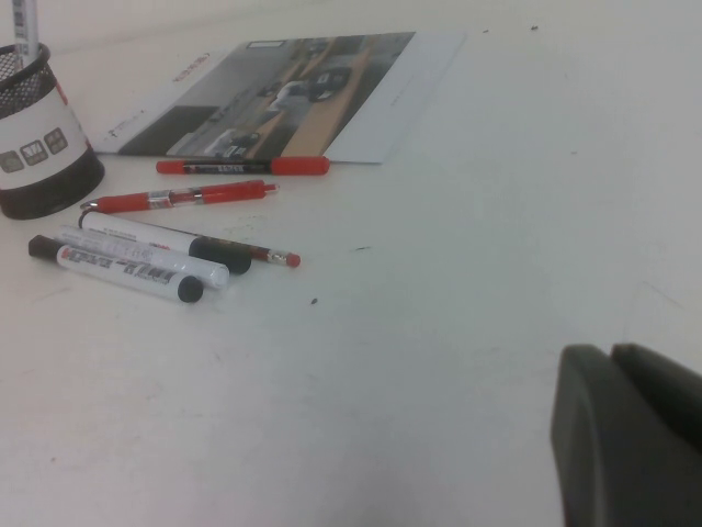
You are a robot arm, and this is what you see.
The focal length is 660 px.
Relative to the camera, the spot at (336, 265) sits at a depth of 37.2 centimeters.
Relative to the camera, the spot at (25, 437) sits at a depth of 32.6 centimeters.
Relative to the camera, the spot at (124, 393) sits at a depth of 33.0 centimeters.
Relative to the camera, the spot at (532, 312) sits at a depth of 31.0 centimeters.
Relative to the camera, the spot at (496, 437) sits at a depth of 26.3 centimeters.
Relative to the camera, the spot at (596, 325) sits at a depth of 29.7 centimeters.
